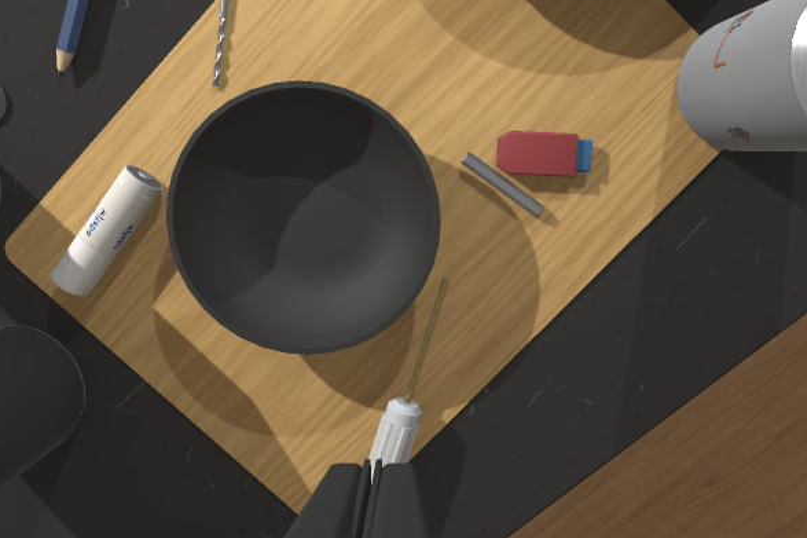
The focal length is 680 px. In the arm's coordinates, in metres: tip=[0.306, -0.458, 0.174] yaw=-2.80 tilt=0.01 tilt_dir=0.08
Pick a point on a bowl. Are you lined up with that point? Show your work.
Bowl: at (303, 218)
Going straight down, the gripper lands at: (418, 266)
Gap right in the image ≈ -0.062 m
Gap up in the image ≈ 0.021 m
Image right, in the arm's axes = (cos(yaw), sin(yaw)) = (cos(-2.80), sin(-2.80)) = (-0.942, -0.335)
Image up, in the arm's axes = (-sin(yaw), cos(yaw)) = (0.335, -0.942)
Move = gap right × image right + gap up × image up = -0.062 × (-0.942, -0.335) + 0.021 × (0.335, -0.942) = (0.065, 0.001) m
Target = tip + move = (0.306, -0.458) + (0.065, 0.001) = (0.371, -0.457) m
Length of the move = √(0.065² + 0.001²) = 0.065 m
Lined up (within 0.02 m)? 0.065 ≥ 0.02, so no
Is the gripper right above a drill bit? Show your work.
Drill bit: at (223, 19)
Going straight down, the gripper lands at: (418, 266)
Gap right in the image ≈ -0.100 m
Gap up in the image ≈ 0.122 m
Image right, in the arm's axes = (cos(yaw), sin(yaw)) = (cos(-2.80), sin(-2.80)) = (-0.942, -0.335)
Image up, in the arm's axes = (-sin(yaw), cos(yaw)) = (0.335, -0.942)
Move = gap right × image right + gap up × image up = -0.100 × (-0.942, -0.335) + 0.122 × (0.335, -0.942) = (0.135, -0.081) m
Target = tip + move = (0.306, -0.458) + (0.135, -0.081) = (0.441, -0.539) m
Length of the move = √(0.135² + (-0.081)²) = 0.157 m
Lined up (within 0.02 m)? 0.157 ≥ 0.02, so no
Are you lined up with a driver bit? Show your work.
Driver bit: at (502, 185)
Going straight down, the gripper lands at: (418, 266)
Gap right in the image ≈ 0.043 m
Gap up in the image ≈ 0.039 m
Image right, in the arm's axes = (cos(yaw), sin(yaw)) = (cos(-2.80), sin(-2.80)) = (-0.942, -0.335)
Image up, in the arm's axes = (-sin(yaw), cos(yaw)) = (0.335, -0.942)
Move = gap right × image right + gap up × image up = 0.043 × (-0.942, -0.335) + 0.039 × (0.335, -0.942) = (-0.027, -0.051) m
Target = tip + move = (0.306, -0.458) + (-0.027, -0.051) = (0.279, -0.509) m
Length of the move = √((-0.027)² + (-0.051)²) = 0.058 m
Lined up (within 0.02 m)? 0.058 ≥ 0.02, so no
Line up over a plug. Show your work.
Plug: at (543, 153)
Going straight down, the gripper lands at: (418, 266)
Gap right in the image ≈ 0.062 m
Gap up in the image ≈ 0.055 m
Image right, in the arm's axes = (cos(yaw), sin(yaw)) = (cos(-2.80), sin(-2.80)) = (-0.942, -0.335)
Image up, in the arm's axes = (-sin(yaw), cos(yaw)) = (0.335, -0.942)
Move = gap right × image right + gap up × image up = 0.062 × (-0.942, -0.335) + 0.055 × (0.335, -0.942) = (-0.040, -0.073) m
Target = tip + move = (0.306, -0.458) + (-0.040, -0.073) = (0.266, -0.531) m
Length of the move = √((-0.040)² + (-0.073)²) = 0.083 m
Lined up to begin with (within 0.02 m)? 0.083 ≥ 0.02, so no
